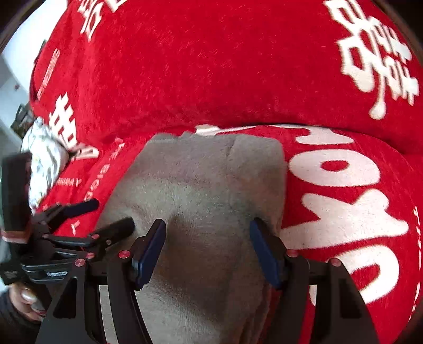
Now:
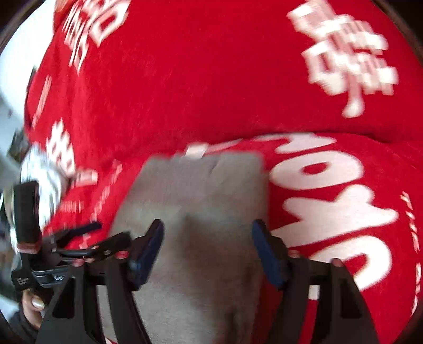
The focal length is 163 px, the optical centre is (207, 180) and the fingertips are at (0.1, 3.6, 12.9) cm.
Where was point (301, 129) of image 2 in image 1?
[324, 122]
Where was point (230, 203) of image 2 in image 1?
[245, 191]
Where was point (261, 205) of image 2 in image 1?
[278, 197]
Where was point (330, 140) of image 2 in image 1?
[351, 139]
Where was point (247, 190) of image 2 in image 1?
[265, 178]
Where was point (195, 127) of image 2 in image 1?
[209, 105]
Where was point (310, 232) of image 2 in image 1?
[326, 233]
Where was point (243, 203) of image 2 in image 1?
[260, 192]
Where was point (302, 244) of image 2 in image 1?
[318, 246]
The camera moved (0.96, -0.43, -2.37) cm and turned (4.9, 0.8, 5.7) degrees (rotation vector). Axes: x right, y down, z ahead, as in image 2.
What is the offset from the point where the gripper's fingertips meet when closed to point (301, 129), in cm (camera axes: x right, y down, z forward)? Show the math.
In image 1: (324, 122)
Lens distortion: too large to triangulate
Depth by eye: about 21.4 cm
Right of the camera: about 14.7 cm
Down from the camera: about -7.9 cm
From the fingertips = (right, down, depth) - fingertips = (14.7, -7.9, 21.4) - (0.1, 3.6, 12.9) = (14.6, -11.5, 8.5) cm
Would closing now pinch that exact spot? no
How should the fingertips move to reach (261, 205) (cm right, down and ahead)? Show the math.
In image 1: (278, 197)
Lens distortion: too large to triangulate
Depth by eye: about 16.7 cm
Right of the camera: about 5.8 cm
Down from the camera: about 2.7 cm
From the fingertips = (right, down, depth) - fingertips = (5.8, 2.7, 16.7) - (0.1, 3.6, 12.9) = (5.7, -0.9, 3.8) cm
Would closing now pinch that exact spot? no
